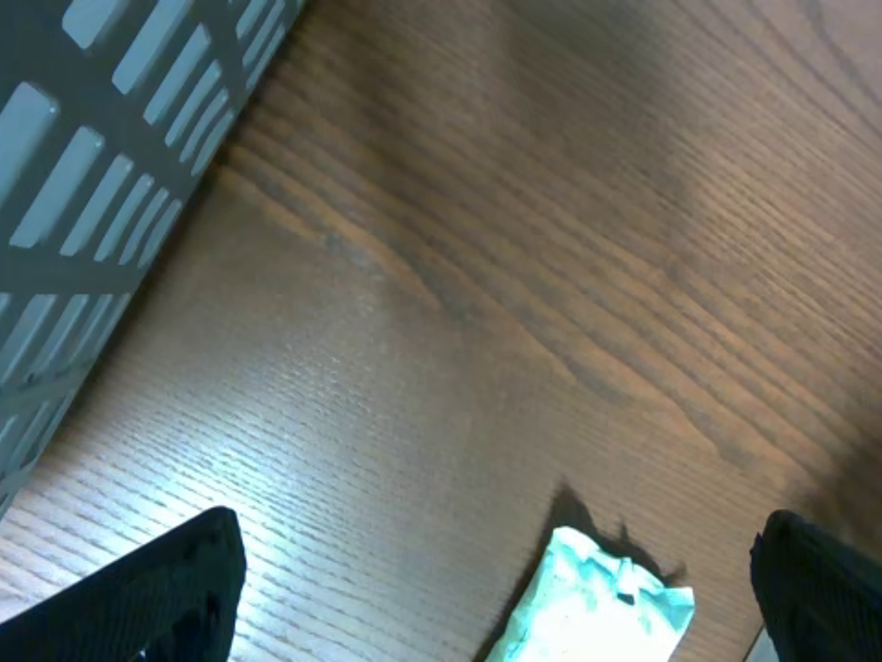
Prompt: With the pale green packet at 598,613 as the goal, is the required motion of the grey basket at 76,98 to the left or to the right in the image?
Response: right

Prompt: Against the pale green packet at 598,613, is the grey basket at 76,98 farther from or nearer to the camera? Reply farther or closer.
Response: closer

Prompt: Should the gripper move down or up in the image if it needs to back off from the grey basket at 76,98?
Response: down

